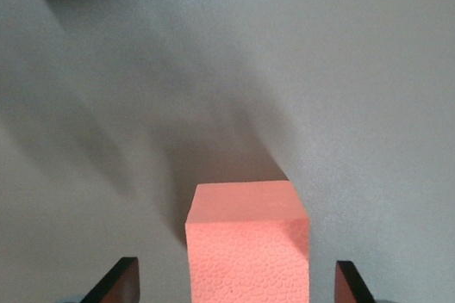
Which vertical way does the arm shift, in its camera's picture, to aim straight at the pink block at column 247, row 229? Reply in plain English. In this camera frame, the fingers aim at the pink block at column 247, row 229 once they move up.
How far away from the viewer does the pink block at column 247, row 229 sit? Round it. Reply in plain English. Along the camera's viewing axis, the pink block at column 247, row 229 is 15 cm out.
